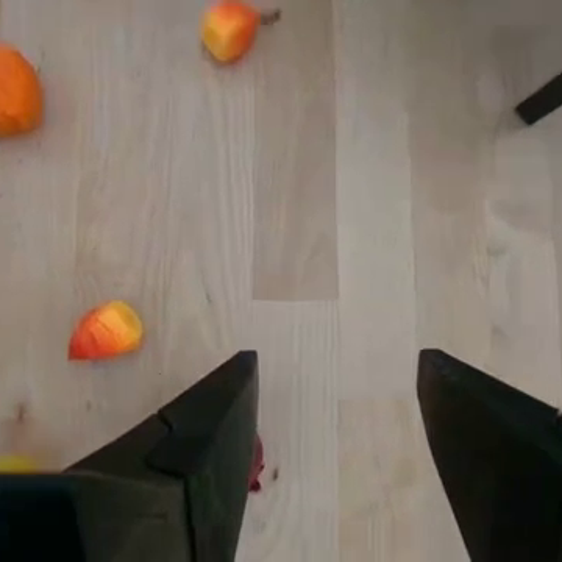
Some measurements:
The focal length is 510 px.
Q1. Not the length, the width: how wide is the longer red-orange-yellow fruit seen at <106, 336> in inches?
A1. approx. 1.3 in

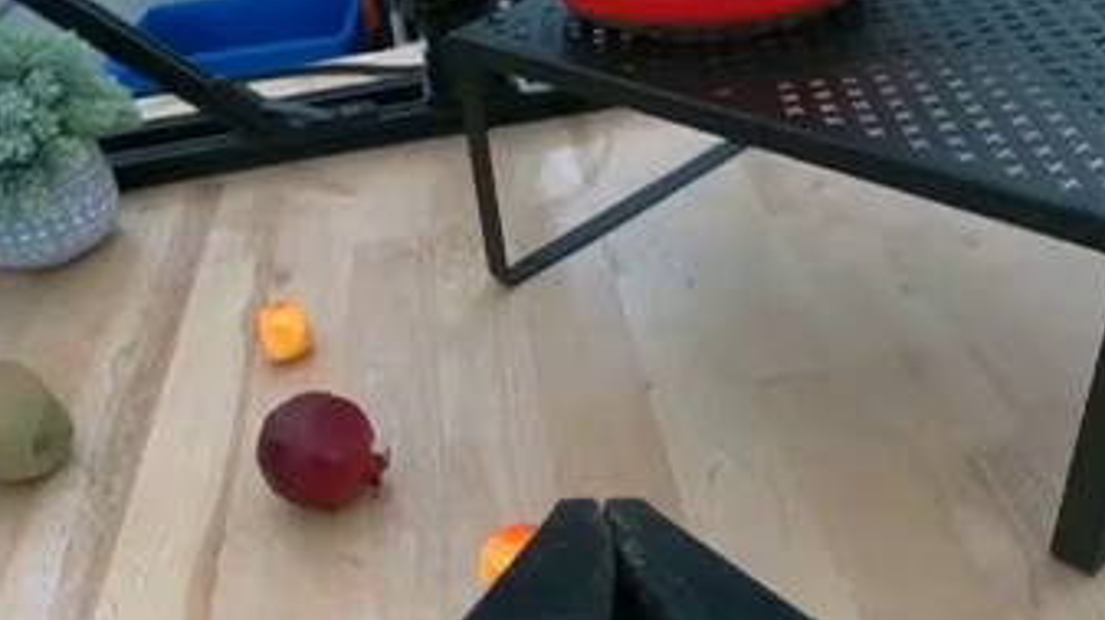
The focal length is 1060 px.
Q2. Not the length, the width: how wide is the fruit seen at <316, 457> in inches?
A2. approx. 1.8 in

